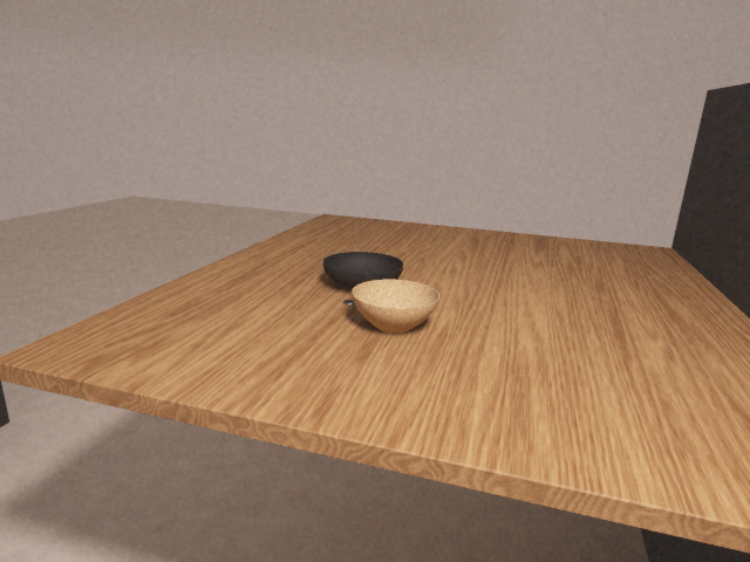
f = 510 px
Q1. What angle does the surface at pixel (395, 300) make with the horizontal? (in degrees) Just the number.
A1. 50

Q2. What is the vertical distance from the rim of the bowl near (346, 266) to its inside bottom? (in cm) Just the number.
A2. 5.1

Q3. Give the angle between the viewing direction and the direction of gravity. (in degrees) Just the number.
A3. 72

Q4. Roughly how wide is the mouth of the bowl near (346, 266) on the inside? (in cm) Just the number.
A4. 16.3

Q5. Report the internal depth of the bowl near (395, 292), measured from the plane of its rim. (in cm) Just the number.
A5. 6.0

